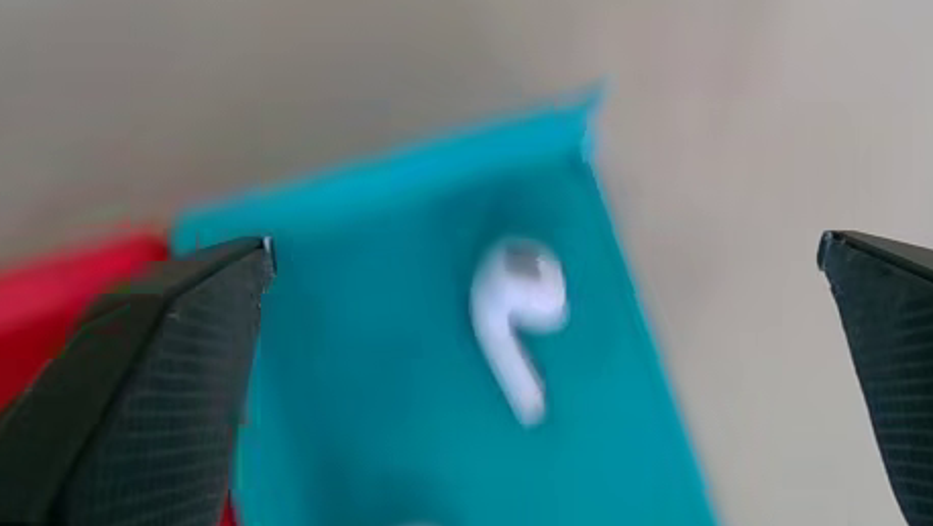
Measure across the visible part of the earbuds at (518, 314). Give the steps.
Real size: about 3.7 cm
Endpoints: (518, 237), (518, 418)
Apparent size = 418 - 237 = 181 px
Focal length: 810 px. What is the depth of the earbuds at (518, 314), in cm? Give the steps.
Distance = focal length * real size / apparent size = 810 * 3.7 / 181 = 16.6 cm
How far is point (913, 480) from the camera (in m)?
0.08
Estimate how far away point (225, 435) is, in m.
0.09
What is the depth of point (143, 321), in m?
0.07
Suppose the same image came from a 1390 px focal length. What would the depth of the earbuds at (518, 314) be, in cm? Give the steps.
Distance = focal length * real size / apparent size = 1390 * 3.7 / 181 = 28.4 cm
